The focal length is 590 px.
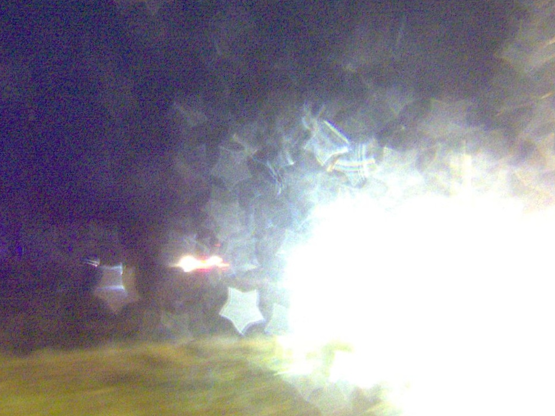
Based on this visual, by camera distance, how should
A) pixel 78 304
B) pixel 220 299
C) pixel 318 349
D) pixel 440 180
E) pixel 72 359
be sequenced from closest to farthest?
pixel 318 349, pixel 440 180, pixel 72 359, pixel 220 299, pixel 78 304

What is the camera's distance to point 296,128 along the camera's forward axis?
8.21 feet

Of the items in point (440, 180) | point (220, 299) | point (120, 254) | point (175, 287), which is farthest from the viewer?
point (120, 254)

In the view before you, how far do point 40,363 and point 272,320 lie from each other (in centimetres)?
1252

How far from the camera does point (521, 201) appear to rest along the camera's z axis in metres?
70.5

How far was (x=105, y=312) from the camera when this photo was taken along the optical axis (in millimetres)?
32880

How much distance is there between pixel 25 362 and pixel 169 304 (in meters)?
8.55

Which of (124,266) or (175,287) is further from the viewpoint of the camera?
(124,266)

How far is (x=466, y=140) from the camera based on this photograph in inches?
487

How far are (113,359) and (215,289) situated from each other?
10.4m

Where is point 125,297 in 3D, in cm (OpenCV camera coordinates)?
(-964, 545, 3595)

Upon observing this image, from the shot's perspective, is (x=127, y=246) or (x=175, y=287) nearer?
(x=175, y=287)

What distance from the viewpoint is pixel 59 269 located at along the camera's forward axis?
2768 inches

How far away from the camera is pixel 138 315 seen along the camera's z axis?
104ft

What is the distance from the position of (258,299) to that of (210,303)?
9.73ft

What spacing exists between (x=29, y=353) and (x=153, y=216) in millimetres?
30711

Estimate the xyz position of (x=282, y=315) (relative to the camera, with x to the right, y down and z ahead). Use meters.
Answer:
(0.14, 4.27, 24.18)

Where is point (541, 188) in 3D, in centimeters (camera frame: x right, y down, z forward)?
(2843, -184, 7107)

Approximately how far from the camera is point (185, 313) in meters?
30.3

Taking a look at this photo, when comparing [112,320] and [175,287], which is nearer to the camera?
[112,320]

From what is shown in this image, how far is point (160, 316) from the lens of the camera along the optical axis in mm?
30738

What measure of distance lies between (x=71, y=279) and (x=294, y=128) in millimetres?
73088

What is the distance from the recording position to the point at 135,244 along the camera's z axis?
57344 mm
